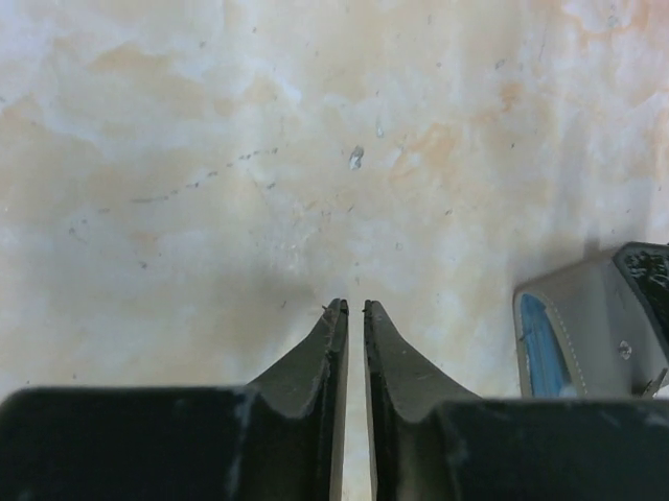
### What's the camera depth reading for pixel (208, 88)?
145 millimetres

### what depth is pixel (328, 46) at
161 millimetres

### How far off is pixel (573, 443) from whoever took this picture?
31 millimetres

